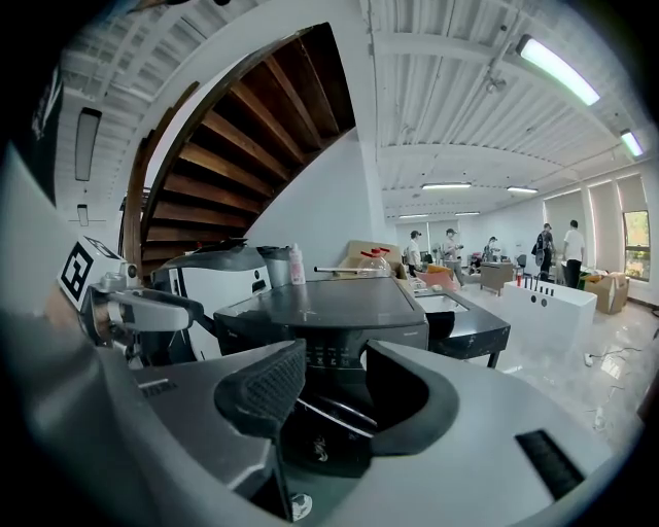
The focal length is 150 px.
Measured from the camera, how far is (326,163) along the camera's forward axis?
1654 mm

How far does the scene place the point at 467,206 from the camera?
4117mm

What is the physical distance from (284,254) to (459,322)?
4.603 ft

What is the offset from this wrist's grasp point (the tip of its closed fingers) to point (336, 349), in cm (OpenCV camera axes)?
(1.6, 11.8, 18.5)

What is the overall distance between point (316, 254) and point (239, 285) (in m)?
1.168

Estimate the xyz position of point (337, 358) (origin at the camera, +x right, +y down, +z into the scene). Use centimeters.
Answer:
(1.2, 19.2, 29.0)

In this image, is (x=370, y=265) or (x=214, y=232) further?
(x=214, y=232)

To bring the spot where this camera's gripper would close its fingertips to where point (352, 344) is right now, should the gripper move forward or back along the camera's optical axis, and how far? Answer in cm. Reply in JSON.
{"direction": "forward", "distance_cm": 17.9}

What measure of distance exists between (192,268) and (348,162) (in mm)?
1820

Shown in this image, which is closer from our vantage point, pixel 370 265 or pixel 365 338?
pixel 365 338

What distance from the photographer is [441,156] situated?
1969 millimetres

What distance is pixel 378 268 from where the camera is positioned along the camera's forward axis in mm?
1040

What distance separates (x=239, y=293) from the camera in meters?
0.706

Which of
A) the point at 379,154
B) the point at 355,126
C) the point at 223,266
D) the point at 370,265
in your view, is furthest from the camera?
the point at 379,154

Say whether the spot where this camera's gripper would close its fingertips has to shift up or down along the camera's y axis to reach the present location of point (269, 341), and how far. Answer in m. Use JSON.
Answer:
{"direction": "down", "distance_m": 0.126}

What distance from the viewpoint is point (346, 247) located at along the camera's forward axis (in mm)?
1764

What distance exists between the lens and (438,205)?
450.2cm

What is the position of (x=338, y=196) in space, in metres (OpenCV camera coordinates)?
(0.077, -0.791, 1.701)

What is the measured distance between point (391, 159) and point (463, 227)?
4.435 metres

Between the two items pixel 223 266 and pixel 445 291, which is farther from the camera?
pixel 445 291

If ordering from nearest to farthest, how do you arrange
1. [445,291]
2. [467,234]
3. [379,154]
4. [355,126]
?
[445,291] < [355,126] < [379,154] < [467,234]

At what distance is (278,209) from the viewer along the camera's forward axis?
1820mm

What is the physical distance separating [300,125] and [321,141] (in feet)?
1.459

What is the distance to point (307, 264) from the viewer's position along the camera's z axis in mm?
1853

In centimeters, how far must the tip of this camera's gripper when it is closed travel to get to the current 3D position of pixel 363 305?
32.7

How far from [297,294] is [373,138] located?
80.45 inches

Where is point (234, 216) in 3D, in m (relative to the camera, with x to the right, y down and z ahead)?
(-1.200, -0.596, 1.698)
